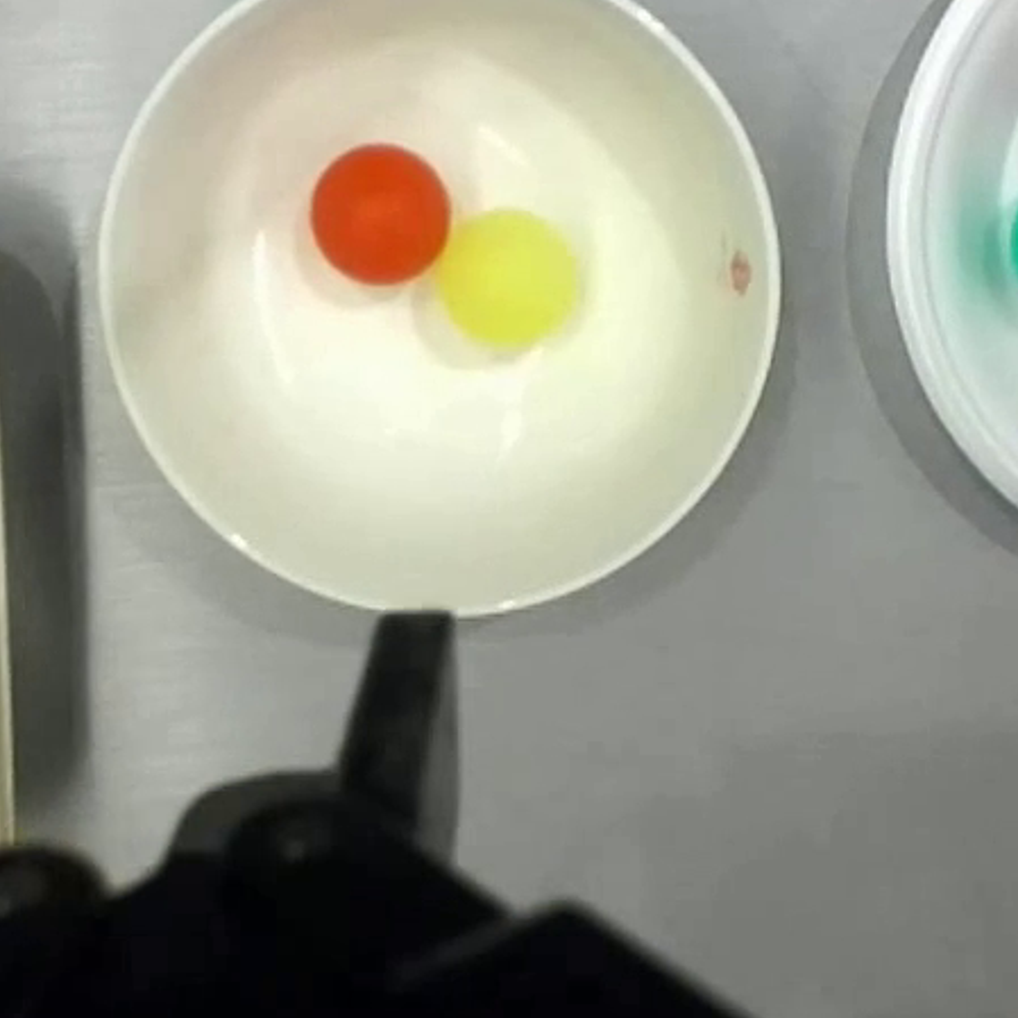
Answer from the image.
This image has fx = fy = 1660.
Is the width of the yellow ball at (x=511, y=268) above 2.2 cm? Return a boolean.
true
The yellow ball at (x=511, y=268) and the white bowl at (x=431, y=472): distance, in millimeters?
69 mm
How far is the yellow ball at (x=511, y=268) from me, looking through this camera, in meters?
0.466 m
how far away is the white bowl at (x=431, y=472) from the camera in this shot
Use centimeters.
49.6 cm
